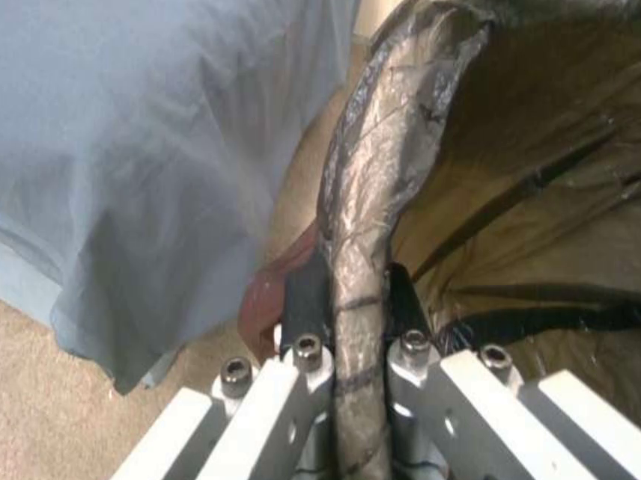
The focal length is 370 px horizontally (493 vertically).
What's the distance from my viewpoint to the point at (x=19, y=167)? approximately 21.7 cm
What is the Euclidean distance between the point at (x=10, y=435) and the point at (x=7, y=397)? approximately 3.9 cm
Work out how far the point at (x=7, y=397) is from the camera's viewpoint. approximately 42.0 cm
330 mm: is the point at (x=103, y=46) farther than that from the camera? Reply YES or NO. NO
